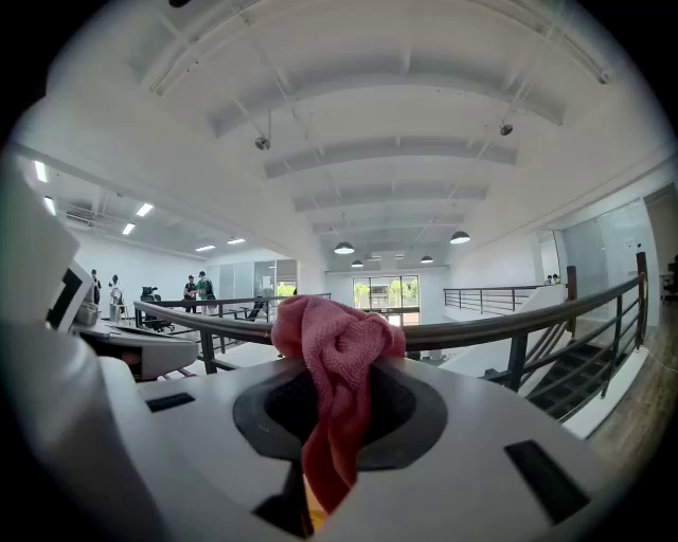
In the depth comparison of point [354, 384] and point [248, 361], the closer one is point [354, 384].
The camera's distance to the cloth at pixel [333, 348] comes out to 0.081m.
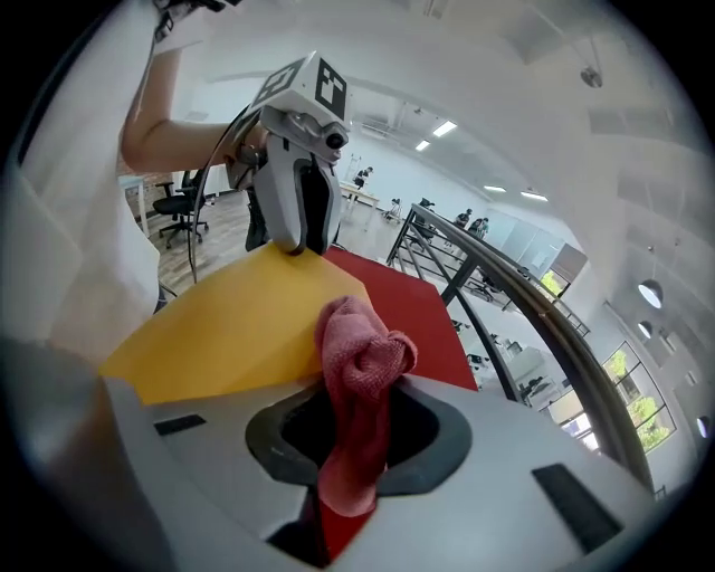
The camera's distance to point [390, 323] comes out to 0.439m.
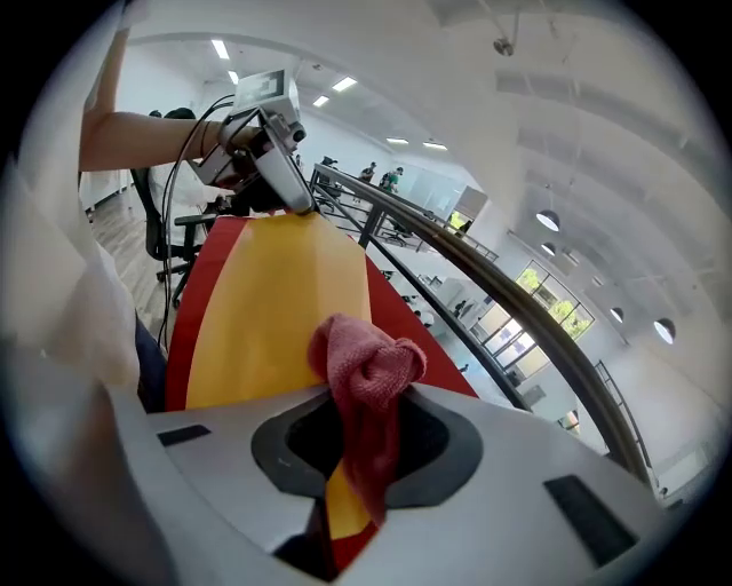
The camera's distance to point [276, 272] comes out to 0.132m.
